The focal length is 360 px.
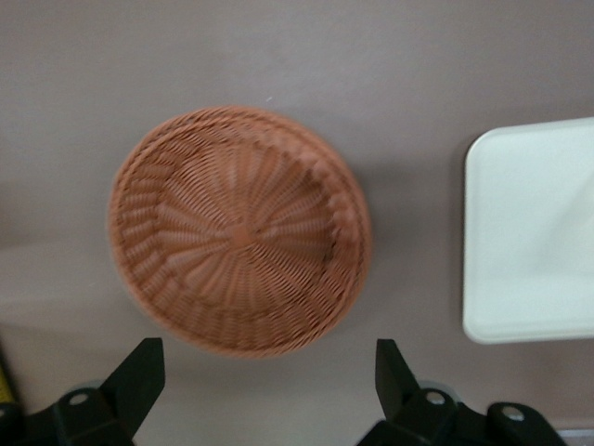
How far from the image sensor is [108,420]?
0.091 m

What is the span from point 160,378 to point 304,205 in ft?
0.967

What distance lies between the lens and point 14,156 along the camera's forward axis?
44.3cm

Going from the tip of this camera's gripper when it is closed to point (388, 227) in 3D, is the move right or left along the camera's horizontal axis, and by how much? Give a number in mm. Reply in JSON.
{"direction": "right", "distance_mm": 120}

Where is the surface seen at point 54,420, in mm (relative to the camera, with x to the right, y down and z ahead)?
(-66, 52, 97)

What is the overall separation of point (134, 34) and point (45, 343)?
446mm

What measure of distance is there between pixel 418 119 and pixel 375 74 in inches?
2.66

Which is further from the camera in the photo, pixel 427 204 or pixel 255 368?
pixel 255 368

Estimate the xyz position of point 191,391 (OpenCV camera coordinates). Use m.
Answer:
(-0.160, 0.243, 0.532)

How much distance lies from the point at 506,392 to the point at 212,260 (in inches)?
17.30

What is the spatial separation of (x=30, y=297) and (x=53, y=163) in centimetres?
20.2

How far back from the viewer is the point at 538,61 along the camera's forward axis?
0.372 metres

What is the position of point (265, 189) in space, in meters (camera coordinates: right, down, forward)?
(-0.039, -0.045, 0.417)

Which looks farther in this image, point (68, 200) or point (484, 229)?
point (68, 200)

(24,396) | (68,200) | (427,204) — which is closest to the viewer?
(427,204)

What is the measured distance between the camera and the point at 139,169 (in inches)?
15.16

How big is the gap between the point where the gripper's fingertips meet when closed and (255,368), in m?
0.381

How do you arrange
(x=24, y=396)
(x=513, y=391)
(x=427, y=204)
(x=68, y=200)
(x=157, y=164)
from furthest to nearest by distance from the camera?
(x=24, y=396), (x=513, y=391), (x=68, y=200), (x=427, y=204), (x=157, y=164)

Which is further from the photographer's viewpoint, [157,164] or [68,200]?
[68,200]

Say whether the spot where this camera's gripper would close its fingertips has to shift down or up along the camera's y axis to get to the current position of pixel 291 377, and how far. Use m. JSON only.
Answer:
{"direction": "down", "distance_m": 0.161}

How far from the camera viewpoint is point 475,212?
0.421m

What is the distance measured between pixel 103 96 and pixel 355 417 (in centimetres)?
54.1

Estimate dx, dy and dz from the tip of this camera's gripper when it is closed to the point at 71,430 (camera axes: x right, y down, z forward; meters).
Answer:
(-0.045, -0.002, -0.074)

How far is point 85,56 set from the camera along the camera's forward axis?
1.318ft

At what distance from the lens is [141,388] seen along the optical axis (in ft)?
0.416

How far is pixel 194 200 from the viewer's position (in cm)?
43.0

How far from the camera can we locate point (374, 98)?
0.394 m
